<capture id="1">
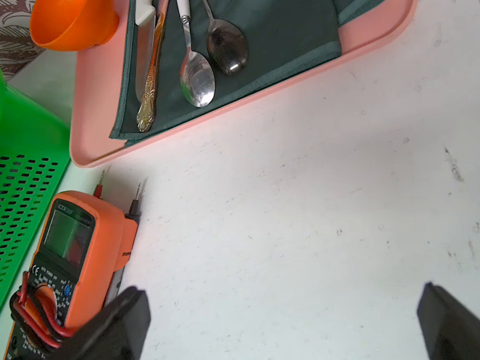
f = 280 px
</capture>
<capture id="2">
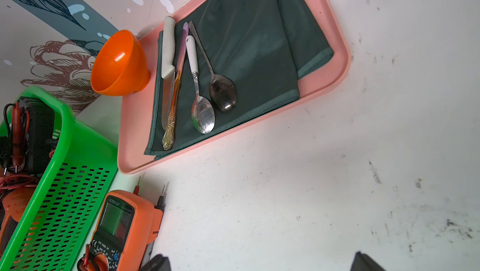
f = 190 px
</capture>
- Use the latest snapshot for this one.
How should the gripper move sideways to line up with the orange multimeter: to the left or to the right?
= left
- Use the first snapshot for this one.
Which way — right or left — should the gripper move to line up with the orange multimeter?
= left
